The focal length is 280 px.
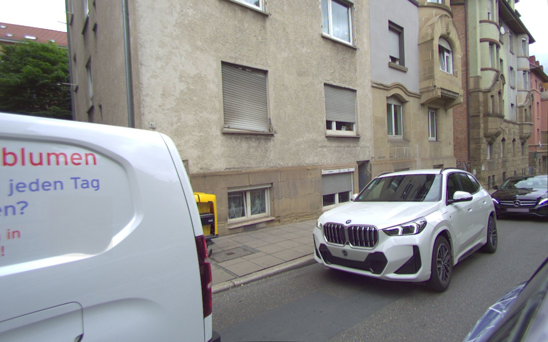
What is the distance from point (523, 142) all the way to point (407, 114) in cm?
2380

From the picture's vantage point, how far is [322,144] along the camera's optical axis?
923 cm

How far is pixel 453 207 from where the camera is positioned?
13.7ft

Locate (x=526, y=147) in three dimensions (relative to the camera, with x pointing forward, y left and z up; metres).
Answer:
(29.87, -26.99, 2.02)

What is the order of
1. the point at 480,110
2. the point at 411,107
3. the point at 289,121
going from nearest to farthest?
the point at 289,121, the point at 411,107, the point at 480,110

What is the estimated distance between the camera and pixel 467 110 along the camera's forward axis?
67.3 ft

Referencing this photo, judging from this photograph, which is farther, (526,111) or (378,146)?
(526,111)

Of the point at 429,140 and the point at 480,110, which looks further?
the point at 480,110

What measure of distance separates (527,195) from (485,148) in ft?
44.0

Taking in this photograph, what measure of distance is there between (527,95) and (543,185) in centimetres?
2568

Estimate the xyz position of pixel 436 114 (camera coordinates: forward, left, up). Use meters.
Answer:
(15.68, -9.19, 2.82)

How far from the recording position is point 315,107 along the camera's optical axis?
898cm

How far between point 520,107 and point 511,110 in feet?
10.7

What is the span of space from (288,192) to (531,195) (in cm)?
762

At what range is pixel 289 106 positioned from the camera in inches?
327

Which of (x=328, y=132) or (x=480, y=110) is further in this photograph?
(x=480, y=110)

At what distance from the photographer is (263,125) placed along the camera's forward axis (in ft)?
25.7

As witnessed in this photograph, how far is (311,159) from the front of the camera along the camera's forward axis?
8.88m

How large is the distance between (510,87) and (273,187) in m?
28.6

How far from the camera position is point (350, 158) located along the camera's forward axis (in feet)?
33.1

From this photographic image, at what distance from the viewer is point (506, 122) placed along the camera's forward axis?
23.9 metres

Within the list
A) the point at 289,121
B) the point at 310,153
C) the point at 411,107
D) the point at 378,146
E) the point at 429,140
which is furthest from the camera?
the point at 429,140

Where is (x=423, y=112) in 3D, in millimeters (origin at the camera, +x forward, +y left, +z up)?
(14017, -7587, 2646)
